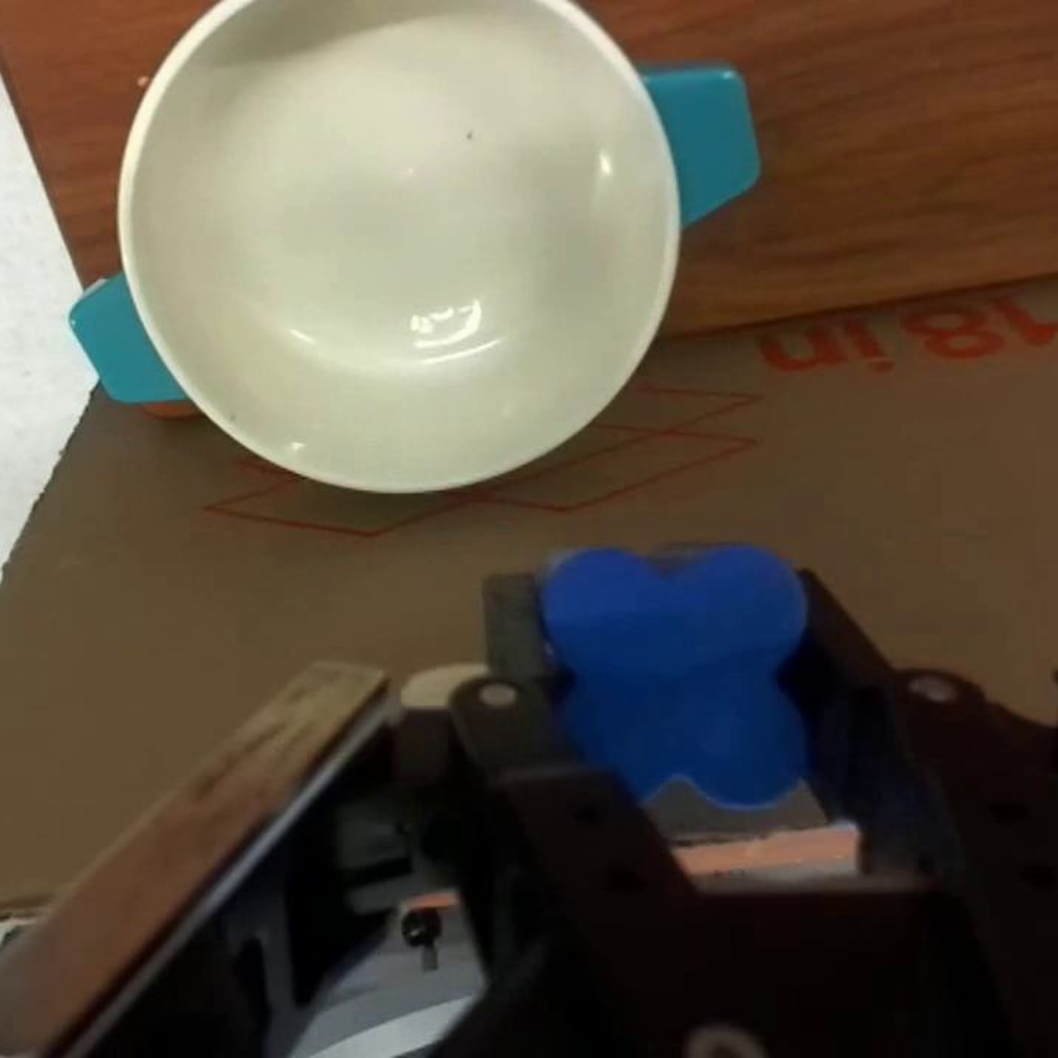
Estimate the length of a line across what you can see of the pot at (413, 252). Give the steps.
Physical span: about 12.0 cm
Opposite edges: (135, 114), (656, 330)
Apparent span = sqrt((656 - 135)^2 + (330 - 114)^2) = 564 px
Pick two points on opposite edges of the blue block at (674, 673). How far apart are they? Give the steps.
Physical span: about 3.3 cm
Opposite edges: (674, 551), (674, 781)
Apparent span = 781 - 551 = 230 px
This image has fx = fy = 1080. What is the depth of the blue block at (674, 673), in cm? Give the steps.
Depth = focal length * physical span / apparent span = 1080 * 3.3 / 230 = 15.5 cm
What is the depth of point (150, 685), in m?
0.24
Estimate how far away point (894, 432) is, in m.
0.27
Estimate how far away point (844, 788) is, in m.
0.14
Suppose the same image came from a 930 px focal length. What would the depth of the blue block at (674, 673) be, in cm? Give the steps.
Depth = focal length * physical span / apparent span = 930 * 3.3 / 230 = 13.3 cm
